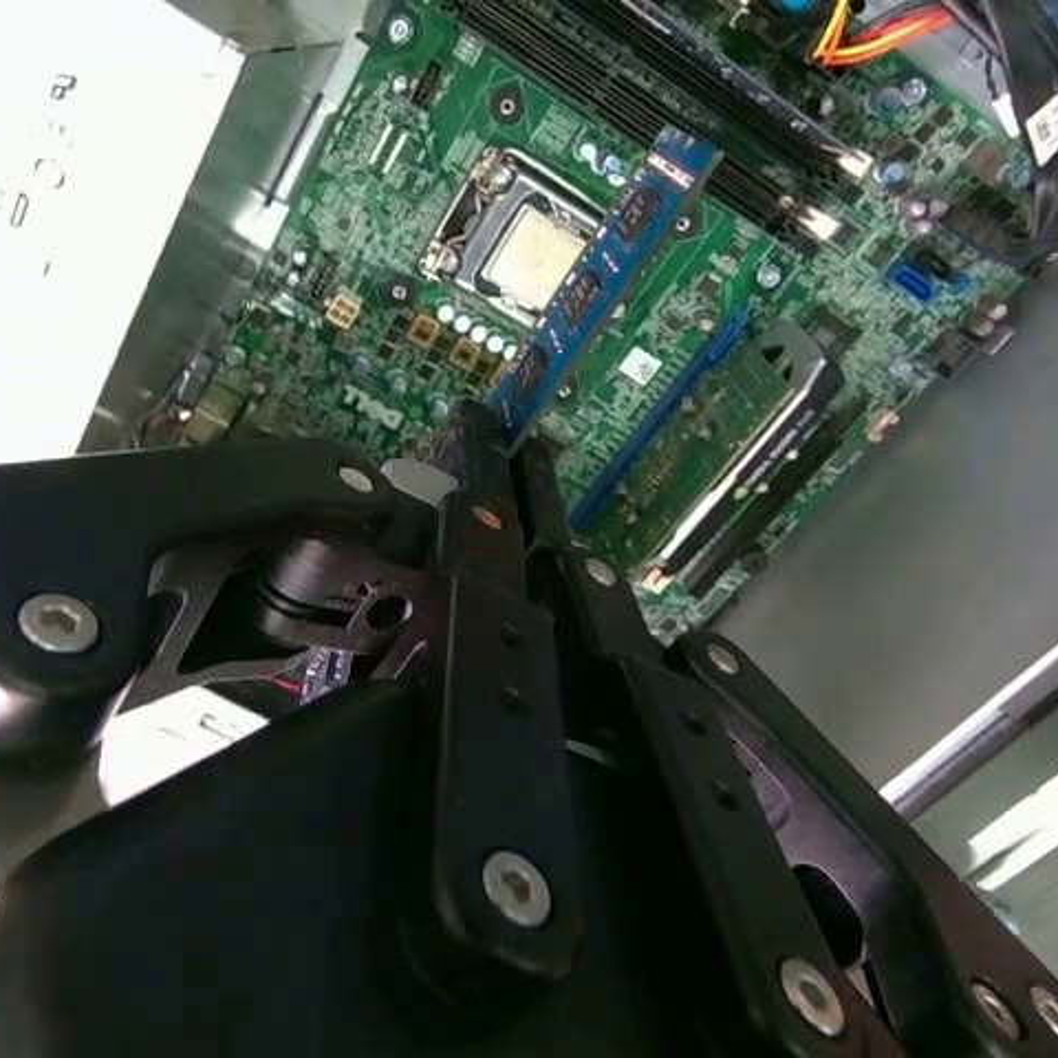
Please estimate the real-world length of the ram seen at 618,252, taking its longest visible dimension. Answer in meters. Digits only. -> 0.058
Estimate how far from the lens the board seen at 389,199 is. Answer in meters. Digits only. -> 0.314
